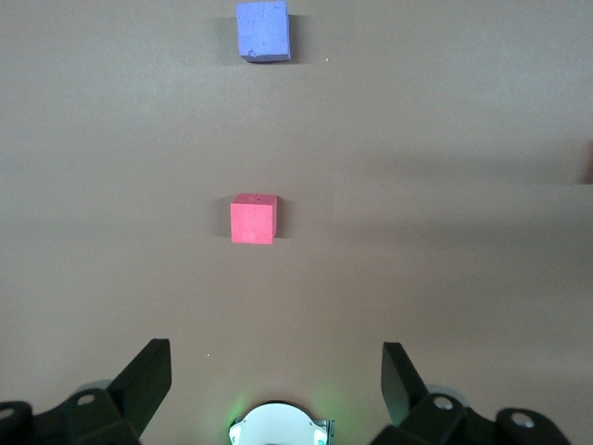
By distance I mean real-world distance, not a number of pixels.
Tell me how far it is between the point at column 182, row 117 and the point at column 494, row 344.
64.1 cm.

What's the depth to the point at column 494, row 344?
62.7 cm.

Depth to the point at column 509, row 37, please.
48.1 cm.

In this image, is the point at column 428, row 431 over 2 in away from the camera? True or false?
True.

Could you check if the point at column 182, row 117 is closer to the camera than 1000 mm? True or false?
True.

